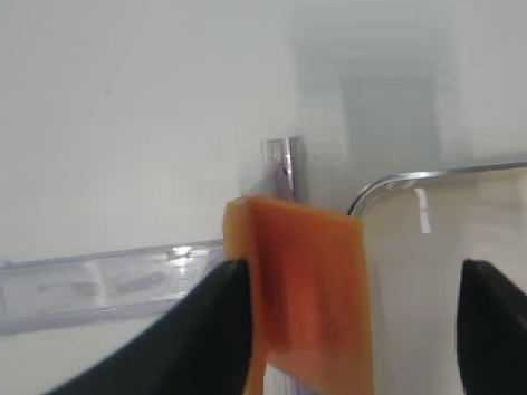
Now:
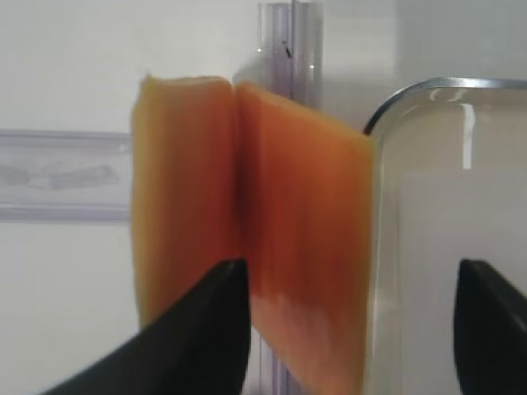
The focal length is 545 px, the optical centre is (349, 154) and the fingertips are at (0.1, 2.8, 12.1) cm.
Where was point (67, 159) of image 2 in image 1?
[130, 270]
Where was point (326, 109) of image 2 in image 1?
[316, 207]
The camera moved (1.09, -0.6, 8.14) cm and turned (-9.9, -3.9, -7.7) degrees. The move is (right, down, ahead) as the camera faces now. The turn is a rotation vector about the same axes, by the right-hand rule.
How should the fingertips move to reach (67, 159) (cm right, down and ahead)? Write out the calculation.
Match in image 1: (130, 270)
Lens distortion: small
Without the rotation = (130, 270) rotated by (9.9, 3.9, 7.7) degrees = (168, 146)
Disparity in x = 168 - 67 = 101 px
Pixels from centre = 168 - 349 = -181 px
Depth = (focal length × move right - pixels from centre × move ahead) / disparity = (545 × 1.09 - (-181) × 8.14) / 101 = (594.05 - (-1473.34)) / 101 = 2067.39 / 101 = 20.5 cm
Right of the camera ≈ -10.5 cm
Down from the camera ≈ 0.2 cm
Offset = (right, down, depth) - fingertips = (-10.5, 0.2, 20.5) - (0.1, 2.8, 12.1) = (-10.6, -2.6, 8.4) cm
Would closing now pinch that exact spot? no
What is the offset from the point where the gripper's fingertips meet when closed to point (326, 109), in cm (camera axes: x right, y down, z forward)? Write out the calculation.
Match in image 1: (316, 207)
Lens distortion: small
Without the rotation = (316, 207) rotated by (9.9, 3.9, 7.7) degrees = (353, 110)
Disparity in x = 353 - 326 = 27 px
Pixels from centre = 353 - 349 = 4 px
Depth = (focal length × move right - pixels from centre × move ahead) / disparity = (545 × 1.09 - 4 × 8.14) / 27 = (594.05 - 32.56) / 27 = 561.49 / 27 = 20.8 cm
Right of the camera = (x - centre x) × depth / focal length = (326 - 349) × 20.8 / 545 = -0.9 cm
Down from the camera = (y - centre y) × depth / focal length = (109 - 154) × 20.8 / 545 = -1.7 cm
Offset = (right, down, depth) - fingertips = (-0.9, -1.7, 20.8) - (0.1, 2.8, 12.1) = (-1.0, -4.5, 8.7) cm
Would closing now pinch that exact spot? no
